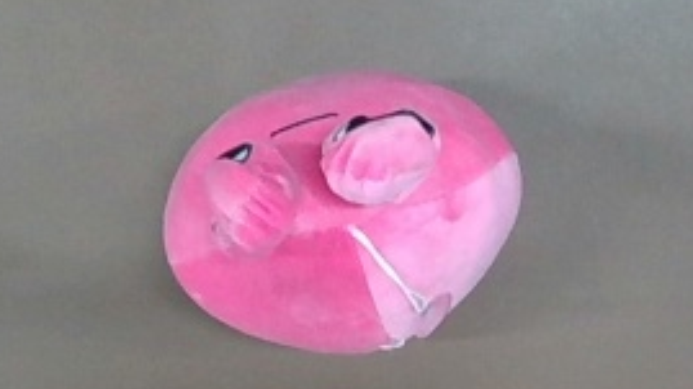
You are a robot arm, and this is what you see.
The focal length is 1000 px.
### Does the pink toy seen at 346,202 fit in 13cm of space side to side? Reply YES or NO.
NO.

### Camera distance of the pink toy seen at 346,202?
45.4cm or so.

